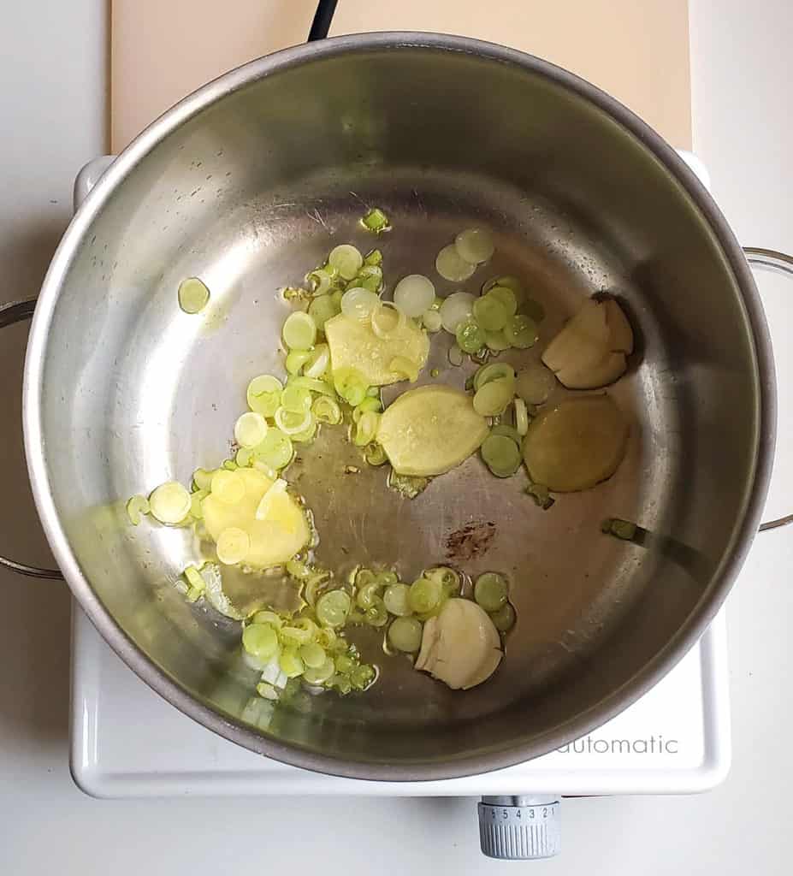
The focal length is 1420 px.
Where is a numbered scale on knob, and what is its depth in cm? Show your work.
Location: (518, 827)
Opposite edges: (479, 825), (558, 830)
Size in pixels = sqrt((558 - 479)^2 + (830 - 825)^2) = 79 px
True size ≈ 2.6 cm
Depth = focal length * true size / size in pixels = 1420 * 2.6 / 79 = 46.7 cm
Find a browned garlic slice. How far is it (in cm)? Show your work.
Location: (591, 346)
Opposite edges: (562, 383), (621, 308)
Size in pixels = sqrt((621 - 562)^2 + (383 - 308)^2) = 95 px
True size ≈ 3.5 cm
Depth = focal length * true size / size in pixels = 1420 * 3.5 / 95 = 52.3 cm
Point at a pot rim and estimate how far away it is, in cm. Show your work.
Location: (459, 762)
Opposite edges: (117, 157), (675, 662)
Size in pixels = sqrt((675 - 117)^2 + (662 - 157)^2) = 753 px
True size ≈ 22.5 cm
Depth = focal length * true size / size in pixels = 1420 * 22.5 / 753 = 42.4 cm
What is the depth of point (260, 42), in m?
0.514
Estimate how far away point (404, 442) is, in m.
0.513
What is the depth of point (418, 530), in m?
0.514
